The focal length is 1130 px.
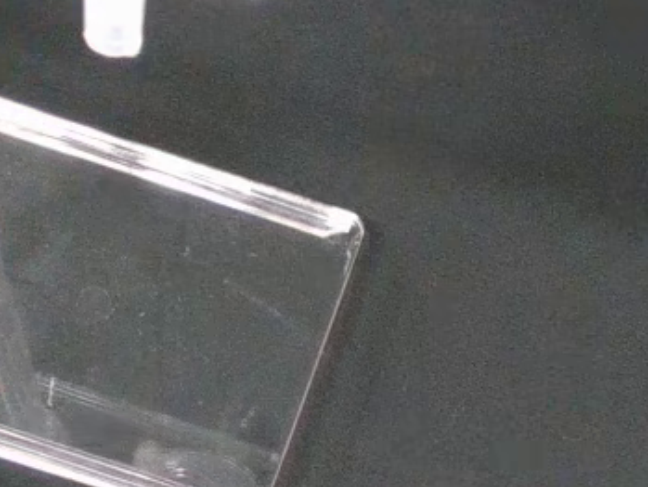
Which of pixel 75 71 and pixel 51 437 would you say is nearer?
pixel 51 437

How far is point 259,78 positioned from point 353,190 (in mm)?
50

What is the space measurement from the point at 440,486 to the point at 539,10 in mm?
177

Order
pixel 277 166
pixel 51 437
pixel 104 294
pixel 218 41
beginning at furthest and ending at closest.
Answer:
pixel 218 41 > pixel 277 166 > pixel 104 294 > pixel 51 437

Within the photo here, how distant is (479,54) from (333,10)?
51 millimetres

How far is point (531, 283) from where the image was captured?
33.1 centimetres

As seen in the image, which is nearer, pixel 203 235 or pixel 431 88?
pixel 203 235

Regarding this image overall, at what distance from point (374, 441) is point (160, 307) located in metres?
0.069

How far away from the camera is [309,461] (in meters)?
0.295

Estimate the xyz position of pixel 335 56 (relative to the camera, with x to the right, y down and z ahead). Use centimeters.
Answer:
(0.4, -6.0, 36.8)

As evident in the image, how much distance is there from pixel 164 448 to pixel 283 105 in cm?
11.9

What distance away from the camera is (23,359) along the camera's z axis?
299mm

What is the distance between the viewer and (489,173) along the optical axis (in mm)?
350

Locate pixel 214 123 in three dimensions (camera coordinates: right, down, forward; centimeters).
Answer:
(-3.3, -3.7, 34.9)

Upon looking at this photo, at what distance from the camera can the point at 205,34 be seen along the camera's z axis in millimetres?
367

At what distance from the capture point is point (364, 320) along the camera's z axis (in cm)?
31.8

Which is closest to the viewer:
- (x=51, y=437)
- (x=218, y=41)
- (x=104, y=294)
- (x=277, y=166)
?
(x=51, y=437)

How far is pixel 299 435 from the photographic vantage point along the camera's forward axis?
0.978 ft

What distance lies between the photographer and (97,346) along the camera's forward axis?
0.995 ft

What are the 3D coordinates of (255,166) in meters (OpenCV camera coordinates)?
(-0.021, -0.023, 0.342)

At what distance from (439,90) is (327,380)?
0.110 metres

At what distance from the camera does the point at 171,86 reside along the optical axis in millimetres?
355
